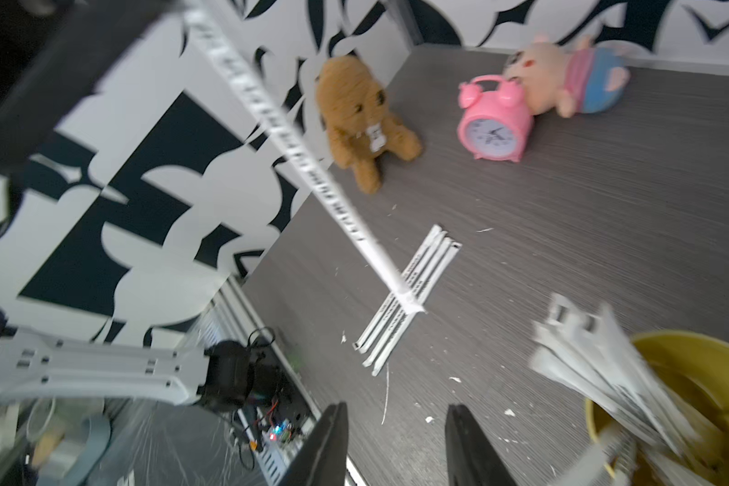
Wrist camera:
**Question:** A hand sweeping in sideways from the left side of the frame would come level with which one first, the yellow cup or the pink alarm clock? Format: JSON
**Answer:** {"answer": "the pink alarm clock"}

**Question:** In standard image pixel coordinates, would the check x(the pink alarm clock) > x(the yellow cup) pass? Format: JSON
**Answer:** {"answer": "no"}

**Question:** Suppose both were swapped for identical balls at the same spots. Which ball would appear tinier, the yellow cup or the pink alarm clock? Format: JSON
**Answer:** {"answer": "the pink alarm clock"}

**Question:** A time-of-flight sensor at the camera times light round trips. Which gives the longer round trip: the yellow cup or the pink alarm clock? Format: JSON
**Answer:** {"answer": "the pink alarm clock"}

**Question:** Pushing a blind up over this picture from the bottom, which disappears first: the yellow cup or the pink alarm clock? Format: JSON
**Answer:** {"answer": "the yellow cup"}

